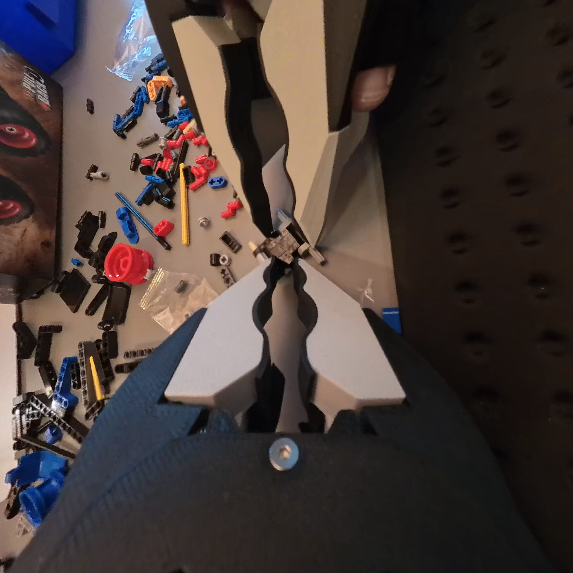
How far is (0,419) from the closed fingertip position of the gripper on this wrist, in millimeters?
351

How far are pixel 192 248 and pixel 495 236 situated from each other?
0.185 meters

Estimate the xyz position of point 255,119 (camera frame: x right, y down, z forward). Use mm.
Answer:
(-16, -87, 126)

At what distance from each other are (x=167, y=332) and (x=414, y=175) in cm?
19.4

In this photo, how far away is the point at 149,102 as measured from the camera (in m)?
0.236

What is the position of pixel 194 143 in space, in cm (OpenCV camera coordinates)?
(-7.7, -11.9, 20.0)

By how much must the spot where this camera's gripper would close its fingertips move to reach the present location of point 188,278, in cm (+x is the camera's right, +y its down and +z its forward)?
(-7.6, 0.9, 3.5)

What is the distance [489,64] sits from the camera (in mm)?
112

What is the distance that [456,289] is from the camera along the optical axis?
0.343ft

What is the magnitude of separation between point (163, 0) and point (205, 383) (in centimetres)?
14.4

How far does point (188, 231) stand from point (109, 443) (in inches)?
6.51

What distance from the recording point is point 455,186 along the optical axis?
0.362 ft

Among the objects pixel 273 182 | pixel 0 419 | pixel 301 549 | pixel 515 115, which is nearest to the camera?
pixel 301 549

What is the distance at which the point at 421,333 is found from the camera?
11.2cm

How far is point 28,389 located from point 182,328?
0.293m

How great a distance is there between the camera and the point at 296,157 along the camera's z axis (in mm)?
102

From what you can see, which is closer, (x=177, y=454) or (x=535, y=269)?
(x=177, y=454)

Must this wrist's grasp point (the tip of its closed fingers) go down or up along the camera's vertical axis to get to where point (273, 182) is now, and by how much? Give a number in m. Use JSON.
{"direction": "up", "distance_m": 0.059}

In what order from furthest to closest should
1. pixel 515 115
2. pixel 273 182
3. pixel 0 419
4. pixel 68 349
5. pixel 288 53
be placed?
pixel 0 419 → pixel 68 349 → pixel 273 182 → pixel 515 115 → pixel 288 53

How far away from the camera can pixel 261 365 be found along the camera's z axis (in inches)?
2.83

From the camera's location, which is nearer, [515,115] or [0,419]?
[515,115]

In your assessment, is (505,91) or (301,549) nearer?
(301,549)

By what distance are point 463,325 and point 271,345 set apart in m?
0.102

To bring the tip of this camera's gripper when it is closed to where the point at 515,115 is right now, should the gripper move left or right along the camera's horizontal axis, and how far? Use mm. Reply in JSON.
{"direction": "right", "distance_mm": 100}

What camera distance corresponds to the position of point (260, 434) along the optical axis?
52 mm

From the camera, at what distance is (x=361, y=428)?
0.060 meters

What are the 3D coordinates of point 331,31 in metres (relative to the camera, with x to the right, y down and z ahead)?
(0.013, -0.075, 0.071)
